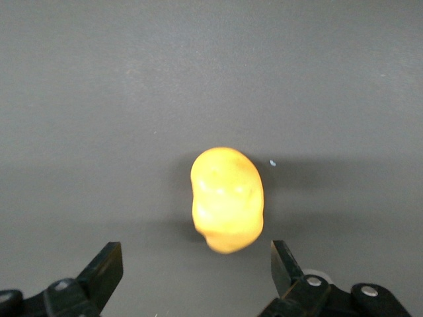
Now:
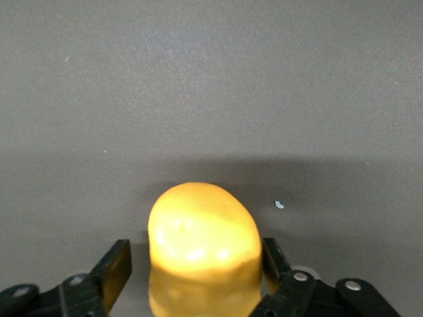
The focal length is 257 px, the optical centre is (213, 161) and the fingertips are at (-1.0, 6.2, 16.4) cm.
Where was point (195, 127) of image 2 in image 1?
[214, 113]
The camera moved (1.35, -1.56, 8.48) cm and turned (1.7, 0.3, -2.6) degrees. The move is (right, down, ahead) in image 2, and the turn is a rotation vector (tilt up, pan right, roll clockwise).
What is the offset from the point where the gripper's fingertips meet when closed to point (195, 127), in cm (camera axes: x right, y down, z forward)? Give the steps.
Match in image 1: (214, 113)
Lens distortion: small
Without the rotation = (214, 113) rotated by (-1.7, -0.3, 2.6) degrees = (215, 121)
Shift in x = 215 - 195 = 20 px
Pixels from centre = 215 - 213 = 2 px
Depth = (focal length · move right - pixels from centre · move ahead) / shift = (257 · 1.35 - 2 · 8.48) / 20 = (346.95 - 16.96) / 20 = 329.99 / 20 = 16.5 cm
Right of the camera = (x - centre x) · depth / focal length = (195 - 213) · 16.5 / 257 = -1.2 cm
Down from the camera = (y - centre y) · depth / focal length = (127 - 161) · 16.5 / 257 = -2.2 cm
From the fingertips = (right, down, depth) - fingertips = (-1.2, -2.2, 16.5) - (-1.0, 6.2, 16.4) = (-0.2, -8.4, 0.1) cm
Would the fingertips close on that exact spot? no
